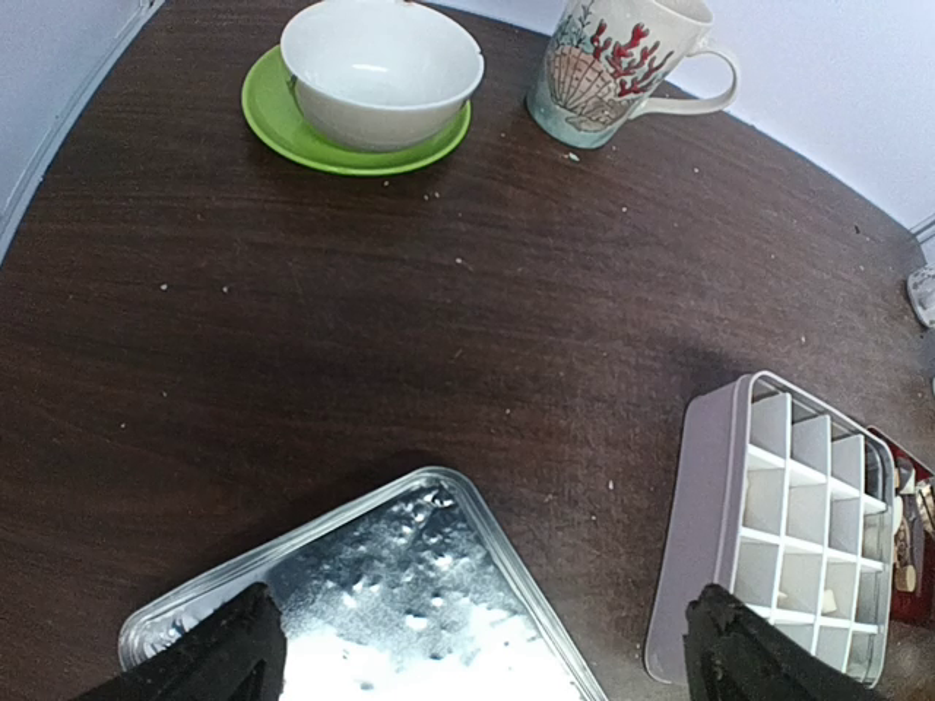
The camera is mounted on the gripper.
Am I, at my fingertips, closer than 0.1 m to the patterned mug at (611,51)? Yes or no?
No.

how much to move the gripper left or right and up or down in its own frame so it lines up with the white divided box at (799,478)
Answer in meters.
In gripper coordinates, pointing the fingers straight at the white divided box at (799,478) calls for a shift of 0.195 m right and 0.082 m down.

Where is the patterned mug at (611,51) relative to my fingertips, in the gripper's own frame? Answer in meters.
Measured from the fingertips in the end effector's frame, the patterned mug at (611,51) lies 0.079 m right, 0.160 m up and 0.257 m forward.

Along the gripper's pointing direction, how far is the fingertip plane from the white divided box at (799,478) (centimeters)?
Estimated 14.2 cm.

